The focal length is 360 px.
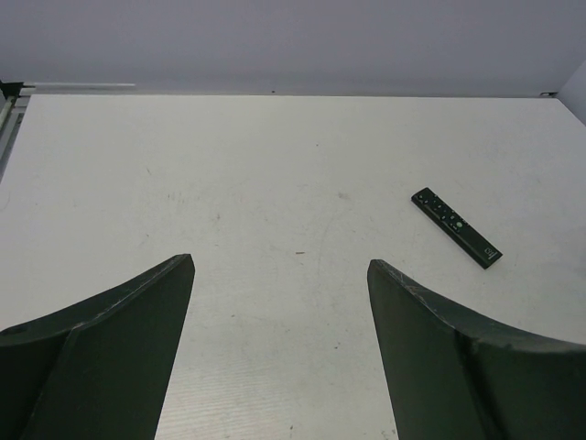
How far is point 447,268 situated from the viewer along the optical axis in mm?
503

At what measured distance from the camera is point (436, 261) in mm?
507

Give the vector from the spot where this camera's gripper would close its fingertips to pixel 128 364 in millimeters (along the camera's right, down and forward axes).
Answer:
(-38, 20, -56)

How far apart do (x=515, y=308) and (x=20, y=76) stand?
2.818 ft

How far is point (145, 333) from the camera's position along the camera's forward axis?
4.09 inches

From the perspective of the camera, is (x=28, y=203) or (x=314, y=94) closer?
(x=28, y=203)

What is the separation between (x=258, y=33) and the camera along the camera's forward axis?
24.56 inches

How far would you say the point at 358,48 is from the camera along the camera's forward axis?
0.681 meters

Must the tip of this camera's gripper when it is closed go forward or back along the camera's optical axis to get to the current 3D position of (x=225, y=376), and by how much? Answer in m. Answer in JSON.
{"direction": "forward", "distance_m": 0.231}

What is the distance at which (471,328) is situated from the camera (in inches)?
3.07

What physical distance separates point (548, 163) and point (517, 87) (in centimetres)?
26.2

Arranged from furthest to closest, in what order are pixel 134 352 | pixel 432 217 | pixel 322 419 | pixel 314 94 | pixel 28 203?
pixel 314 94 → pixel 432 217 → pixel 28 203 → pixel 322 419 → pixel 134 352

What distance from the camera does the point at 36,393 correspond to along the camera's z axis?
61 millimetres

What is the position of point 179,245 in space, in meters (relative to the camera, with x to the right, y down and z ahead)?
(-0.145, 0.027, 0.466)

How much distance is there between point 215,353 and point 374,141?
448 millimetres

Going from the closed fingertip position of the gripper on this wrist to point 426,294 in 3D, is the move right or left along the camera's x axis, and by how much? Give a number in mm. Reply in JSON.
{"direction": "right", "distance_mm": 44}

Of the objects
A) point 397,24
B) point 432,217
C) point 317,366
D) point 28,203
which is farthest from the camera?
point 397,24

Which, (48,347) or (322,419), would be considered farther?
(322,419)

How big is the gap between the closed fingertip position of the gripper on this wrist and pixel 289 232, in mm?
353

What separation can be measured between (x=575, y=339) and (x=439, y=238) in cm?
21.0

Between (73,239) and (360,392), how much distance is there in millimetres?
390

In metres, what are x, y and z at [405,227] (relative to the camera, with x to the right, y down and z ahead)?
(0.170, 0.005, 0.536)

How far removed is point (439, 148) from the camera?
2.163 ft

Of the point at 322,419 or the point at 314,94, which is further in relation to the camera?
the point at 314,94

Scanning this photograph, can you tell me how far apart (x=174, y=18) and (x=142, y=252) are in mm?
391

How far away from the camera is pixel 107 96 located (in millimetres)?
616

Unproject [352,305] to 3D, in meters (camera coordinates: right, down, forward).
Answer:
(0.077, 0.102, 0.449)
